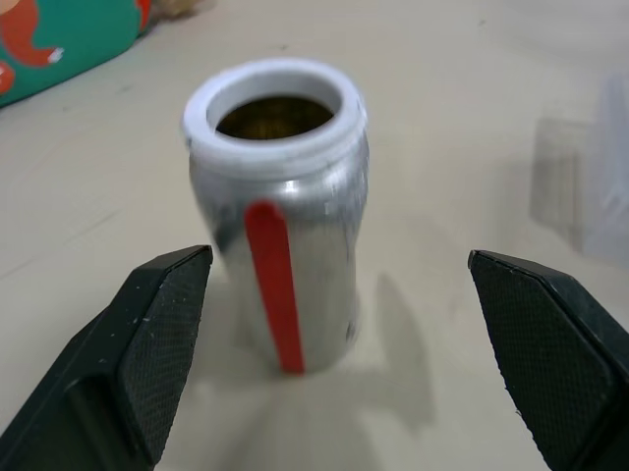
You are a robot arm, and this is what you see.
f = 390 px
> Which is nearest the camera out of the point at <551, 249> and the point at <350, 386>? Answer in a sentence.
Looking at the point at <551, 249> and the point at <350, 386>, the camera sits closer to the point at <350, 386>.
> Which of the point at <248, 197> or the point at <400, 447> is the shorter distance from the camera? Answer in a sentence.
Measured from the camera, the closer of the point at <248, 197> and the point at <400, 447> is the point at <248, 197>.
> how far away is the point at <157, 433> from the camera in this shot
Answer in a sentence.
The picture puts the point at <157, 433> at a depth of 6.8 cm.
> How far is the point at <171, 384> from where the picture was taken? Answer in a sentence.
Seen from the camera, the point at <171, 384> lies at a depth of 7.4 cm.
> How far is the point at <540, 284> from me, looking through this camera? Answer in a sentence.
From the viewpoint of this photo, the point at <540, 284> is 7.4 cm away.
